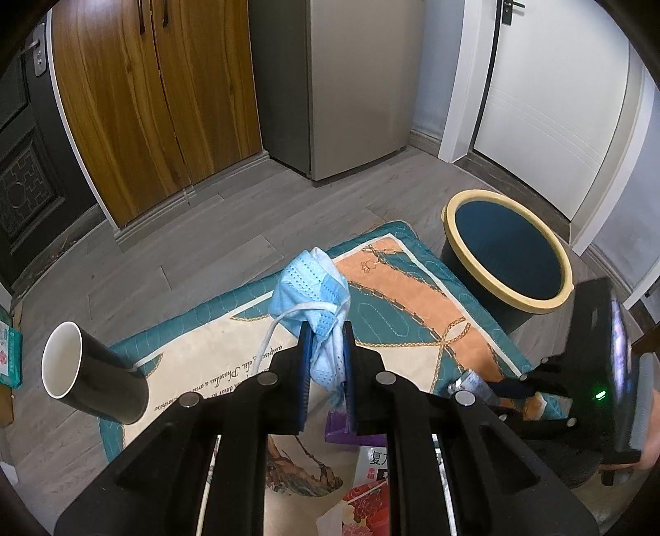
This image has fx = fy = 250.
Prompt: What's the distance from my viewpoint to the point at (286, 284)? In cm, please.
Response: 13.5 centimeters from the camera.

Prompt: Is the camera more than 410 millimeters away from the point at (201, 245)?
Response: Yes

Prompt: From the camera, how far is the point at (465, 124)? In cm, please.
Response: It's about 89.3 centimeters away.

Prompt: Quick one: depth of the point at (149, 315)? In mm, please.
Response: 529 millimeters.

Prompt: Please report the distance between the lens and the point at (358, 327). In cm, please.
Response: 27.5 centimeters, roughly.

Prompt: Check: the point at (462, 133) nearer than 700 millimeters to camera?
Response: No

